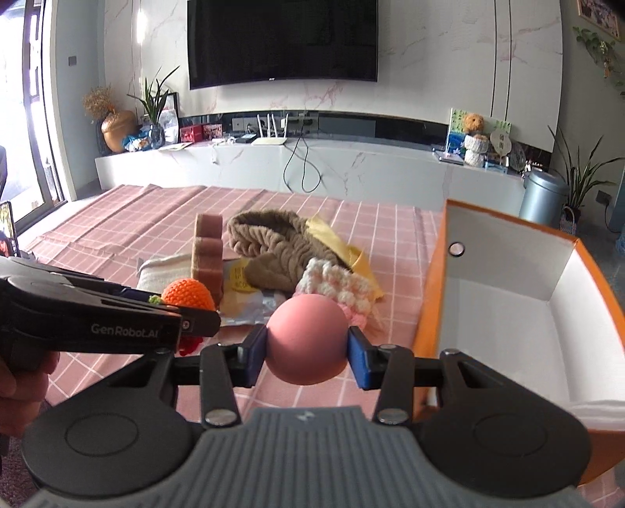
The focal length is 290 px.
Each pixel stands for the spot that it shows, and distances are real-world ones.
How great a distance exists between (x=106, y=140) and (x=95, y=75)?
2.453 feet

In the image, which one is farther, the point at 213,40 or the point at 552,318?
the point at 213,40

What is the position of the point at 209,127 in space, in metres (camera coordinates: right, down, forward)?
(-0.709, -0.966, 1.841)

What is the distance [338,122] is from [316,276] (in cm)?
161.1

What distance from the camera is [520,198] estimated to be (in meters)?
1.310

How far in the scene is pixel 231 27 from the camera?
1315mm

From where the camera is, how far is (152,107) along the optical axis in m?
1.667

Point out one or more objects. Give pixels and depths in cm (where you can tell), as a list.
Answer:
- orange box (508,281): 35.3 cm
- grey bin (541,197): 108.1 cm
- white TV bench (352,172): 153.0 cm
- pink ball (307,338): 12.1 cm
- stand (8,230)

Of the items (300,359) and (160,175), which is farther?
(160,175)

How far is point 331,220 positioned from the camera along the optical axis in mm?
545

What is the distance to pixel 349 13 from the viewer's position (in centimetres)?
113.7

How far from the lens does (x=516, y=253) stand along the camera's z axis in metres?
0.328

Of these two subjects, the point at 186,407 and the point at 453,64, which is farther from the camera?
the point at 453,64

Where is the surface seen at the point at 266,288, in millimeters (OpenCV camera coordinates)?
(-49, 28, 335)

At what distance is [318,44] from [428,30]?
2.106ft

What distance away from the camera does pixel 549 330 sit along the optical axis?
292 millimetres

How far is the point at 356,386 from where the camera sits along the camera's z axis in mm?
260

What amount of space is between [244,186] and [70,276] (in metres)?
1.682
